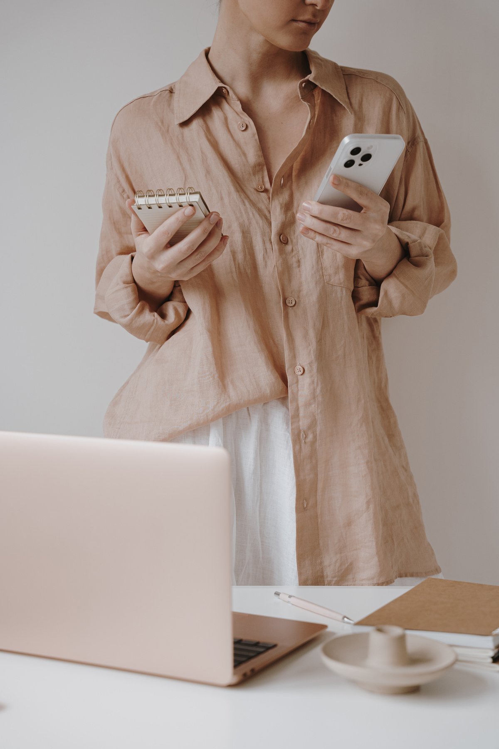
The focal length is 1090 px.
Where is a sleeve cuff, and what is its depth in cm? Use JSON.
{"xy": [398, 282], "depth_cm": 173.8}
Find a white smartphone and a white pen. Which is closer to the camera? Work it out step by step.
White smartphone: pixel (361, 165), depth ≈ 154.6 cm
White pen: pixel (313, 607), depth ≈ 130.0 cm
Comparison: 130.0 < 154.6
Closer: white pen
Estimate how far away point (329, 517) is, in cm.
173.6
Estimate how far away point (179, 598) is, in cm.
110.4
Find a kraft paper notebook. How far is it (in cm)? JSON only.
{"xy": [167, 207], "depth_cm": 159.4}
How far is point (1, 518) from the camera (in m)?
1.167
